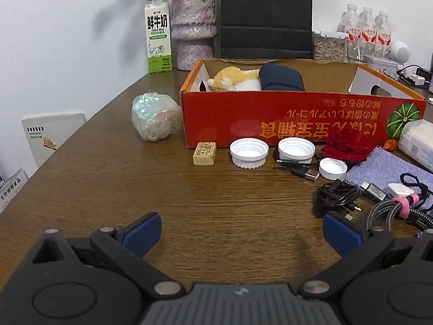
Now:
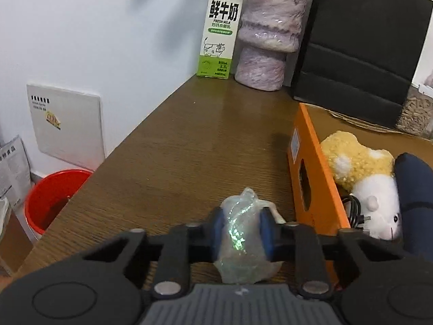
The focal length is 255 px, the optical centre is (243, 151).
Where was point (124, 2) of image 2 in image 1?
[87, 34]
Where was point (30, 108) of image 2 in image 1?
[28, 139]
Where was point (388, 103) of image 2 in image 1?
[297, 52]
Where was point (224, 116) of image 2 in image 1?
[164, 88]
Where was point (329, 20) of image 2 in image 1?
[231, 5]
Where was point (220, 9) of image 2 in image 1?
[154, 21]
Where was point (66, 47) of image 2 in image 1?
[49, 80]
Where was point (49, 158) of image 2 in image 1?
hidden
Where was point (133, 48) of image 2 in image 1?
[101, 67]
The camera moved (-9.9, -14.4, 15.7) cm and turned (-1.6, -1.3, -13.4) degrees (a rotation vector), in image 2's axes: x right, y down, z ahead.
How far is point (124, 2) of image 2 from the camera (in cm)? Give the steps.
Match in image 1: (87, 34)
Lens distortion: too large to triangulate
Depth ≈ 57.0 cm
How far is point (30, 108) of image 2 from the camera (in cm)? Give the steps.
Match in image 1: (28, 139)
Lens distortion: too large to triangulate
Depth ≈ 78.8 cm
